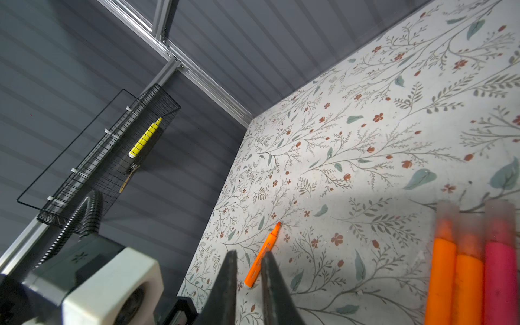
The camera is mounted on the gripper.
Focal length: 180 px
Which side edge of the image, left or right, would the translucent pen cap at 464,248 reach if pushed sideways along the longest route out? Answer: Left
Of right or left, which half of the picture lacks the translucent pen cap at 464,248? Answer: Left
